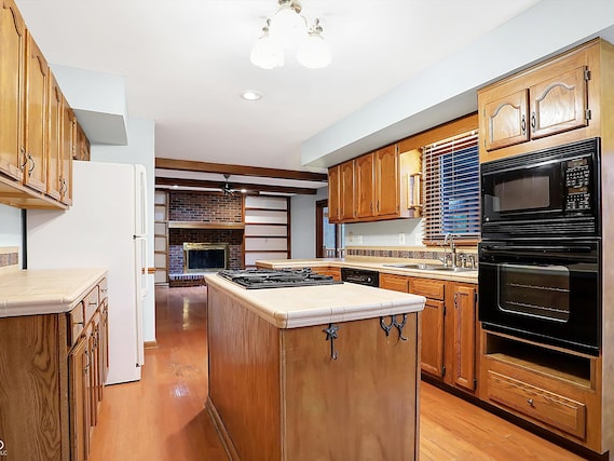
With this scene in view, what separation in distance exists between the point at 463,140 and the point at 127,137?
3064mm

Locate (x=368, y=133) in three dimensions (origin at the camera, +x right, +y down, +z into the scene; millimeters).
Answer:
(564, -887, 3520)

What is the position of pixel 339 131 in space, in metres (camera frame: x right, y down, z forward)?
(0.34, -1.04, 4.03)

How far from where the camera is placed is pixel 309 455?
132 cm

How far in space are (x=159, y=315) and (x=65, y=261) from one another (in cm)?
303

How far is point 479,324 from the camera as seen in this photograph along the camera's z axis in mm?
2423

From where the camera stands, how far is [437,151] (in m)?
3.53

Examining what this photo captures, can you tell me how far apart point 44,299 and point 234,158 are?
4510 mm

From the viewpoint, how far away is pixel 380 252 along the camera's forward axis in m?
4.43

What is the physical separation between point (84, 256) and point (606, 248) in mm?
3254

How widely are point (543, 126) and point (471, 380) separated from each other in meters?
1.61

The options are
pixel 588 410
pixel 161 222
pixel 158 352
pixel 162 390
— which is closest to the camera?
pixel 588 410

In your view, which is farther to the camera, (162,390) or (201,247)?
(201,247)

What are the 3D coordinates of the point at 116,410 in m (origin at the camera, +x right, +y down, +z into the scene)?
(-1.22, 1.15, 2.51)

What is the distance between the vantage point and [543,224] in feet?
6.67

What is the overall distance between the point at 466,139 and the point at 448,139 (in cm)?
18

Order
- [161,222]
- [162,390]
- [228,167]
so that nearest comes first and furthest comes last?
[162,390], [228,167], [161,222]

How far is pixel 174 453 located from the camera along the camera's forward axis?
1989 mm

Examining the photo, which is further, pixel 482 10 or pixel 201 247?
pixel 201 247

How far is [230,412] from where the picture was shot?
6.51 ft

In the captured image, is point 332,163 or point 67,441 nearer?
point 67,441

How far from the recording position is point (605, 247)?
1.81 metres

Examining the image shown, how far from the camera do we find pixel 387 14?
6.94 feet
